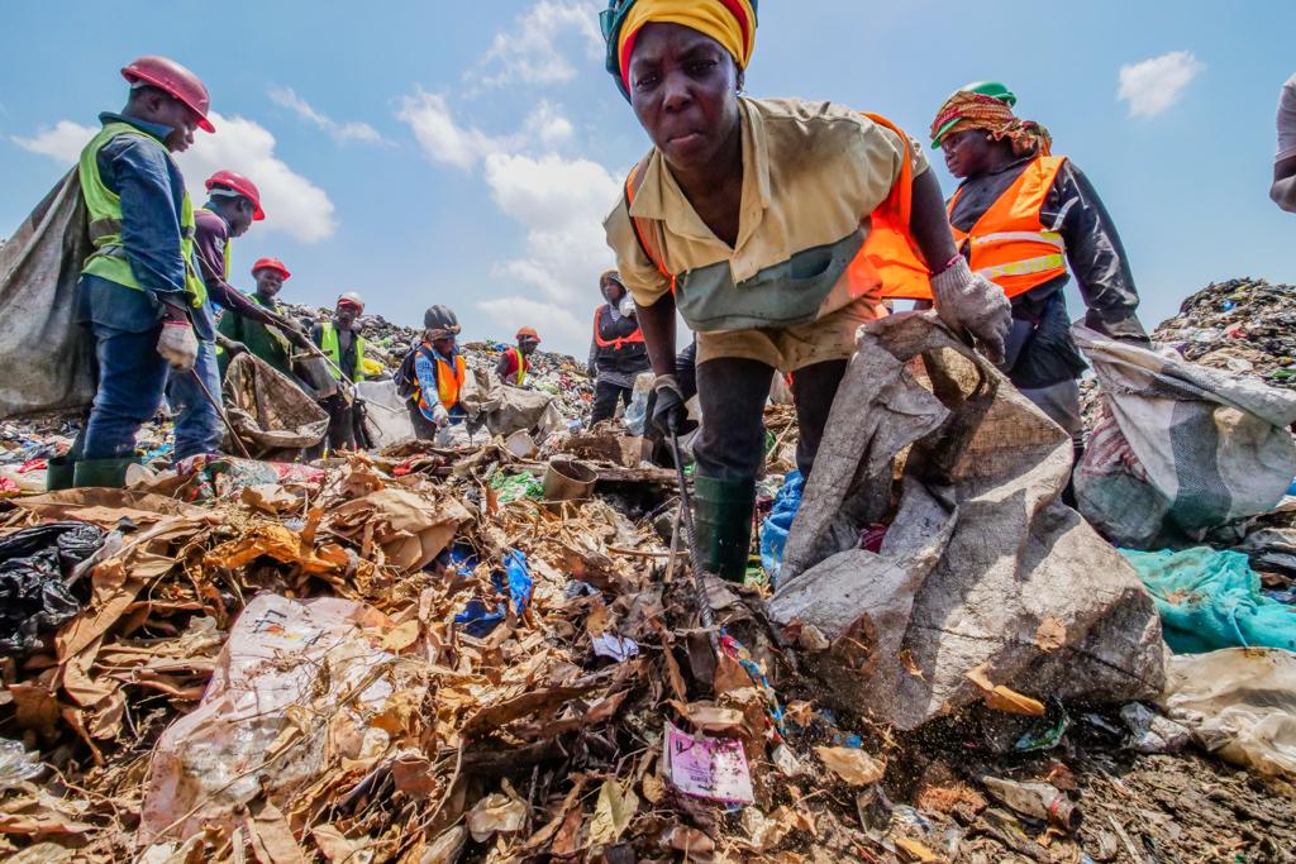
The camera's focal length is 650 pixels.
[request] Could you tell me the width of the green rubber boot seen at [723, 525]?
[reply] Around 0.13 metres
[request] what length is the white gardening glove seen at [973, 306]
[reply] Around 0.23 metres
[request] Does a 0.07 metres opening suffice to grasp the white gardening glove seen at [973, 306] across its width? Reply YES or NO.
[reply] NO
